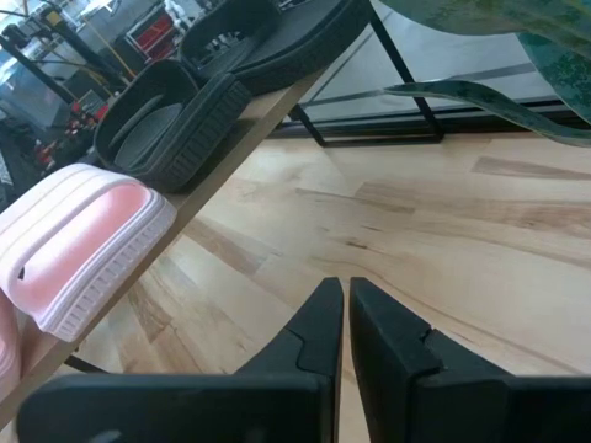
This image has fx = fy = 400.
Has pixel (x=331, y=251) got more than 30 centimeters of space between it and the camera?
yep
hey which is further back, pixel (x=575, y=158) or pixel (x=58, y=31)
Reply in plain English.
Seen from the camera, of pixel (x=575, y=158) and pixel (x=58, y=31) the further one is pixel (x=58, y=31).
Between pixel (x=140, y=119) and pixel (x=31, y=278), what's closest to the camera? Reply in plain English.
Comparing how far pixel (x=140, y=119) and pixel (x=31, y=278) are from the camera, the nearer is pixel (x=31, y=278).
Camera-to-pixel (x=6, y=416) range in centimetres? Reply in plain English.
The distance between the camera and pixel (x=6, y=416) comes out to 24.7 centimeters.
